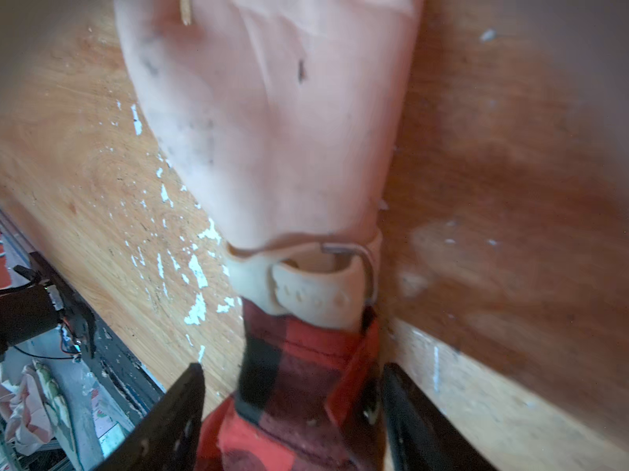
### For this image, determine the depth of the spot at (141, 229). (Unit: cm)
21.0

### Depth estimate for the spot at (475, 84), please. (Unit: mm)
88

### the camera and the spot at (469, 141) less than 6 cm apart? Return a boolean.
false

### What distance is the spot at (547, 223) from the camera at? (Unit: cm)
8.9

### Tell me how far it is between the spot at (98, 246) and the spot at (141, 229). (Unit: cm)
9.7

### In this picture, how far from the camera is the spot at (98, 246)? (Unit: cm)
26.0

